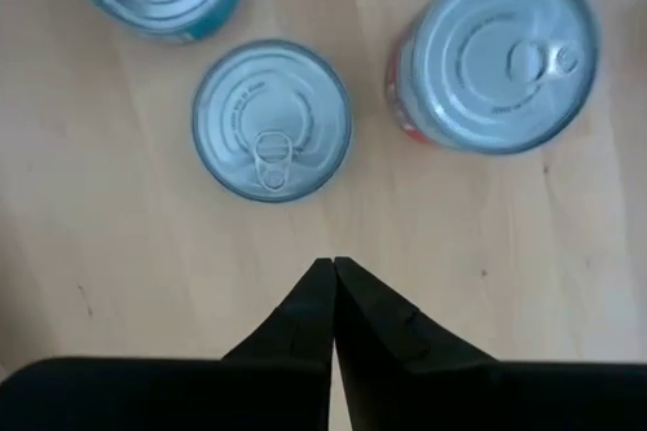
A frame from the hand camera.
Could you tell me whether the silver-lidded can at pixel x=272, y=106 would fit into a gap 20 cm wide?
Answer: yes
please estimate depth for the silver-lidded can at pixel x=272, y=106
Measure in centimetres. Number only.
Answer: 22.5
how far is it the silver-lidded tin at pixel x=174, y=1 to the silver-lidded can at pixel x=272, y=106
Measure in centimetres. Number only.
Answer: 7.4
